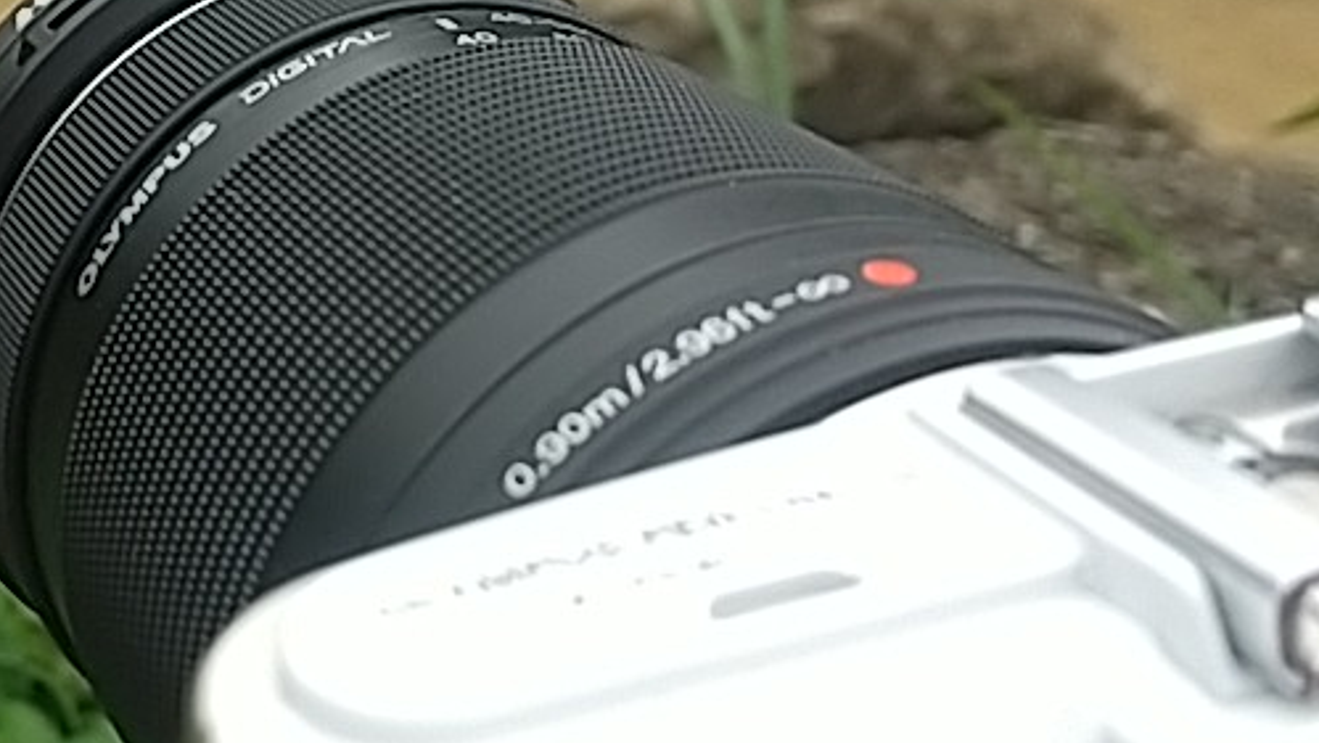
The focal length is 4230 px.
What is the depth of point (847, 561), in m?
0.254
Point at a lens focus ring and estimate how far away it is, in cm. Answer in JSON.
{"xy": [130, 146], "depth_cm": 32.5}
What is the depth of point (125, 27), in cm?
33.5
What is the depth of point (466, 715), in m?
0.246
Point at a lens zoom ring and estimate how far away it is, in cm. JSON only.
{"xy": [344, 313], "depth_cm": 30.2}
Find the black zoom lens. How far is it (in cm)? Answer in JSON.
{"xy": [371, 273], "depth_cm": 30.3}
